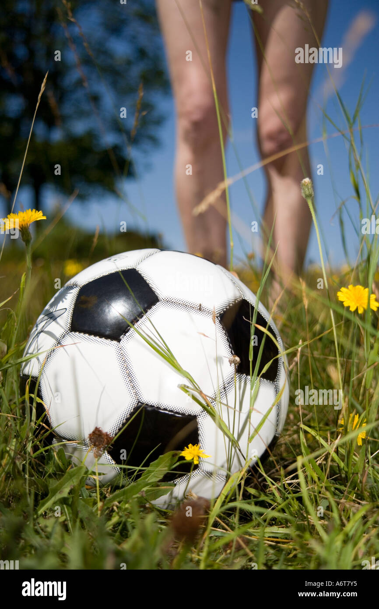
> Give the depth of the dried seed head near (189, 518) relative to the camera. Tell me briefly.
Measured from the camera, the dried seed head near (189, 518) is 13.1 in away.
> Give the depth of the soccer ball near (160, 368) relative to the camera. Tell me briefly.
Measured from the camera, the soccer ball near (160, 368) is 18.4 in away.
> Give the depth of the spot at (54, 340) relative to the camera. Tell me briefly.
Measured from the camera, the spot at (54, 340) is 19.8 in away.
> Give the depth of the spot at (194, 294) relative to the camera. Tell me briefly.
Measured from the camera, the spot at (194, 294) is 19.8 in away.
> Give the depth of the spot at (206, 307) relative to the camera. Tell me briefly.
Measured from the camera, the spot at (206, 307) is 19.6 in away.
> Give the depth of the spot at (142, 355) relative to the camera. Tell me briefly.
Measured from the camera, the spot at (142, 355) is 18.6 in away.
